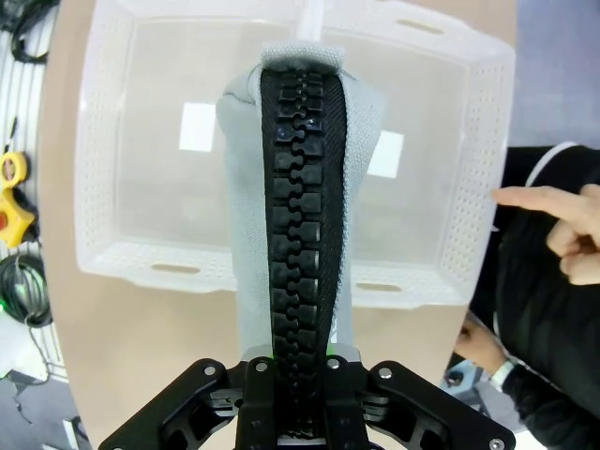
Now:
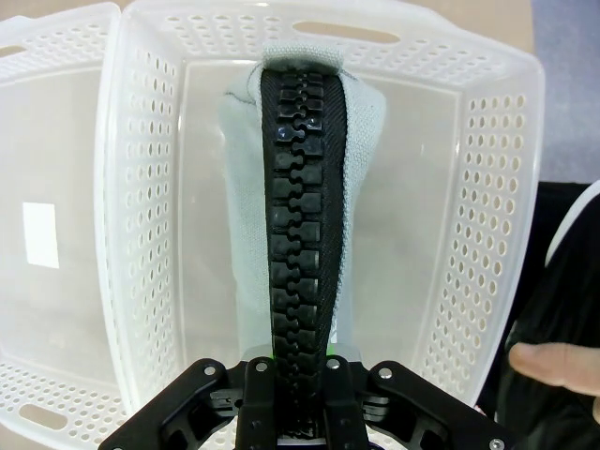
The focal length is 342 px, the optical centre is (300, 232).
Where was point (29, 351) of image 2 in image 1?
[154, 226]
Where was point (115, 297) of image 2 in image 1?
hidden
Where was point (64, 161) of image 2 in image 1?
[228, 78]
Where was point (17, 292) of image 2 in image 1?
[158, 174]
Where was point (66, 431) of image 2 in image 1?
[201, 274]
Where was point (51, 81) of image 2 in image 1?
[218, 25]
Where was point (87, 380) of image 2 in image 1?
[209, 245]
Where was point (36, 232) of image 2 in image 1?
[192, 125]
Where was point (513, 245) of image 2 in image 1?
[499, 139]
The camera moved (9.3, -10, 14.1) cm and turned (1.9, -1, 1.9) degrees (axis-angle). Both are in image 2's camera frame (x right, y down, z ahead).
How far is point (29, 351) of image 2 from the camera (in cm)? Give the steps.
Same point in image 1: (154, 226)
Lens distortion: too large to triangulate
Depth ~ 23.3 cm
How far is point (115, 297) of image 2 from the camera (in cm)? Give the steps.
Same point in image 1: hidden, so can't triangulate
Depth ~ 14.8 cm
